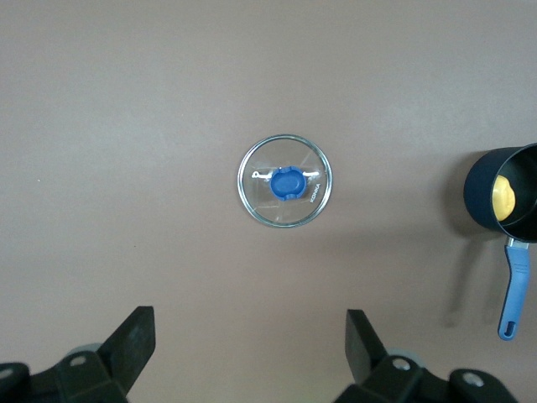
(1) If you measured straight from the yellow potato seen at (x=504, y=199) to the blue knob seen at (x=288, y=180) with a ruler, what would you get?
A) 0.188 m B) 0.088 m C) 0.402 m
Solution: C)
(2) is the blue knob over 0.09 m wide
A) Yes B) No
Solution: B)
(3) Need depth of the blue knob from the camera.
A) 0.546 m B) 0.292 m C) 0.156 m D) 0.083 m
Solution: A)
